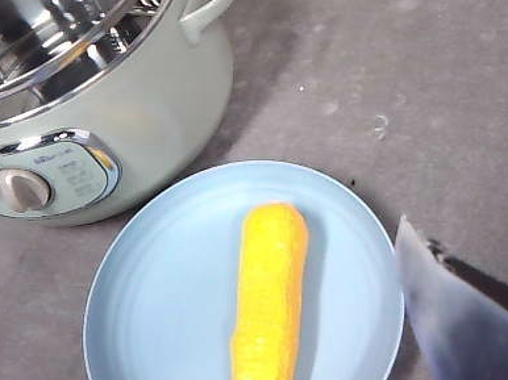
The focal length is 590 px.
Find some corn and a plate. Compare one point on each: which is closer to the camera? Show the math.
Corn: at (271, 313), depth: about 33.4 cm
Plate: at (148, 320), depth: about 39.3 cm
Comparison: 33.4 < 39.3
Closer to the camera: corn
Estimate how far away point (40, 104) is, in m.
0.368
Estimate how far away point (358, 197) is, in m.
0.405
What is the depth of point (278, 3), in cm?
56.9
